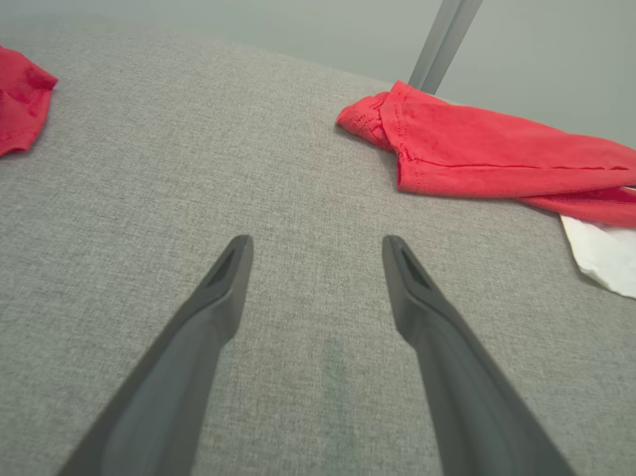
Using depth, how far is the spot at pixel (x=225, y=222) from the spot at pixel (x=142, y=40)? Roughly is fine. Tell me briefly. -> Best guess: 25 cm.
depth from camera for the spot at pixel (x=604, y=291)
Roughly is fine. Answer in a sentence. -> The spot at pixel (x=604, y=291) sits about 20 cm away.
How much is the distance from the spot at pixel (x=536, y=405) to the spot at pixel (x=321, y=47)? Roughly is fine. Answer in a sentence. -> I get 67 cm.
